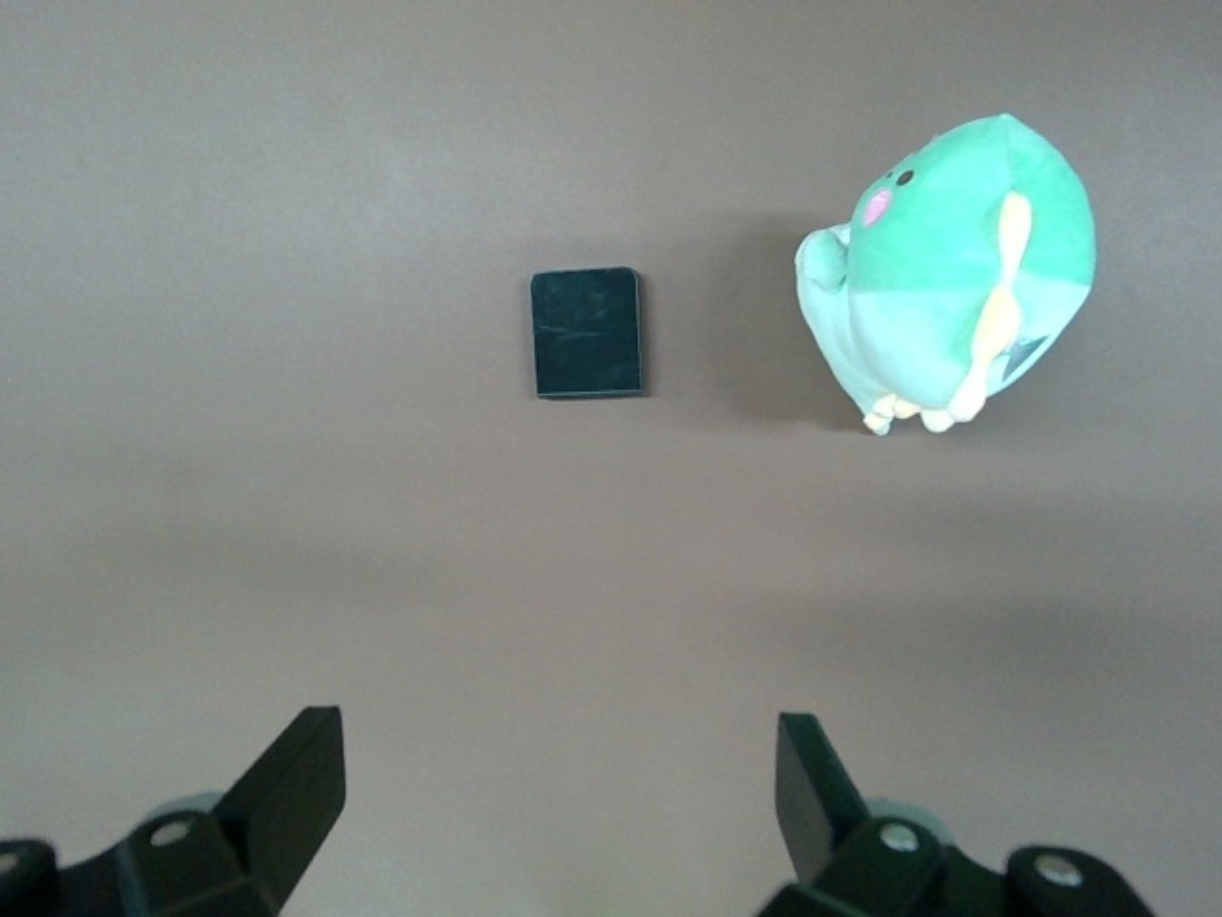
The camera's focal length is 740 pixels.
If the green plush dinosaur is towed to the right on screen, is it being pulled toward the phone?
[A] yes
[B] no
B
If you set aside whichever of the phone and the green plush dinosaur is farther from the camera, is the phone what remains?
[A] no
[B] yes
A
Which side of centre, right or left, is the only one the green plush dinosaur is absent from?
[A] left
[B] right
A
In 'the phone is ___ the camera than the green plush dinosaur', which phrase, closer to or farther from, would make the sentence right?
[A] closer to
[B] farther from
B
